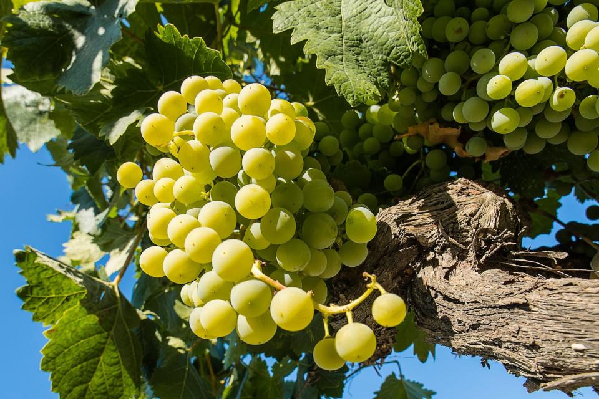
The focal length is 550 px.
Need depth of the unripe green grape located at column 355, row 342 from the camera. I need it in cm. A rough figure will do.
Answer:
20 centimeters
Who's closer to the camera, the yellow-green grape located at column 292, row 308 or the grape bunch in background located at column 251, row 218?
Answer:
the yellow-green grape
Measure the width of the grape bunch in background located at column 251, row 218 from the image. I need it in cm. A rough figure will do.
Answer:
9 centimeters
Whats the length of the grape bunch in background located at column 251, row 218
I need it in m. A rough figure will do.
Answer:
0.15 meters
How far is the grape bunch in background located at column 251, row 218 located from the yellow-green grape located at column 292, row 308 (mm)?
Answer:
53 millimeters
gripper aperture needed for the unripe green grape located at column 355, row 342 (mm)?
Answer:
15 millimeters
